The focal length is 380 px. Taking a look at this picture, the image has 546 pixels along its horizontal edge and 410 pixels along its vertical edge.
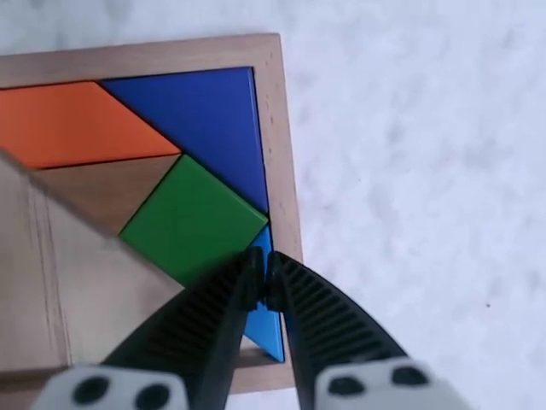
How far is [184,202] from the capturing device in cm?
13.1

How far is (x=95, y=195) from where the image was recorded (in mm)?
129

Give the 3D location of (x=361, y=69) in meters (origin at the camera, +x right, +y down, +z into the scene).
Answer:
(0.029, -0.049, 0.139)

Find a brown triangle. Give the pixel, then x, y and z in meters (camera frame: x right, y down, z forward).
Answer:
[110, 192], at (-0.057, -0.004, 0.129)

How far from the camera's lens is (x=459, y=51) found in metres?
0.141

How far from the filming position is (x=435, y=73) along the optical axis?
0.141m

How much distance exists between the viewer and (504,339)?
0.151 meters

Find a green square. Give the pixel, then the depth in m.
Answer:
[192,217], 0.132 m

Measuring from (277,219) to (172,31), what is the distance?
7.5 cm

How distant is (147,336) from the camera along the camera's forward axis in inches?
3.55

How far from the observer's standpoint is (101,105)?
126 mm

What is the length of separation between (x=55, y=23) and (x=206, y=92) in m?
0.058

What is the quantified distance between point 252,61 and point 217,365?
94 millimetres

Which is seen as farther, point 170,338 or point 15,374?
point 15,374

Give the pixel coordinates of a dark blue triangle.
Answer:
(205, 120)

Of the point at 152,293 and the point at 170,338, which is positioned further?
the point at 152,293

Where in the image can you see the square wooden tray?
(271,102)

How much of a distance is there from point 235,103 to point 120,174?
0.148 ft

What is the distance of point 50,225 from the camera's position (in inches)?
5.36

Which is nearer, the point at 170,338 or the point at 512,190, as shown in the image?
the point at 170,338

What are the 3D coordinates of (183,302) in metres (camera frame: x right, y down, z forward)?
(-0.026, 0.026, 0.103)
